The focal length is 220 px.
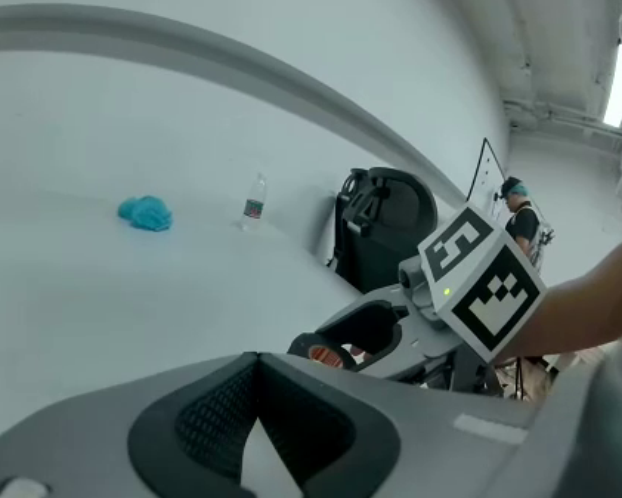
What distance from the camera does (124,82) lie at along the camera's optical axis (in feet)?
1.929

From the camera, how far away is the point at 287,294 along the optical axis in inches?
19.55

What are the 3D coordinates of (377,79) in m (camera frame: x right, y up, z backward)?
(0.452, 1.021, -1.197)

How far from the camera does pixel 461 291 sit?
0.122 meters

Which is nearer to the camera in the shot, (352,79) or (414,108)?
(352,79)

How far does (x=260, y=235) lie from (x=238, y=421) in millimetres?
823

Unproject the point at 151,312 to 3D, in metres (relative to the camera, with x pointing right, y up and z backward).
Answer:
(-0.236, -0.099, -0.272)

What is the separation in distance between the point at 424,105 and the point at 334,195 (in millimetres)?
1056

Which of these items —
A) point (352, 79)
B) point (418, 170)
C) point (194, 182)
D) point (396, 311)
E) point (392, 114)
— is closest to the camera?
point (396, 311)

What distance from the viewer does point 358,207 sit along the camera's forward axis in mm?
677

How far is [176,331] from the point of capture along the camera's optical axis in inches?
10.38

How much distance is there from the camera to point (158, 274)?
1.203ft

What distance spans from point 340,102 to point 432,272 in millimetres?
1339

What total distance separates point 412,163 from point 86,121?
7.336 ft

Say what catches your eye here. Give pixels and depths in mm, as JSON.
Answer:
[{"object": "tape", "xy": [328, 353], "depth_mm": 216}]

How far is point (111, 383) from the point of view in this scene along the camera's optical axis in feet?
0.493

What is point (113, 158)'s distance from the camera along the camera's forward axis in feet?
2.197

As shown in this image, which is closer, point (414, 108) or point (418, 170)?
point (414, 108)
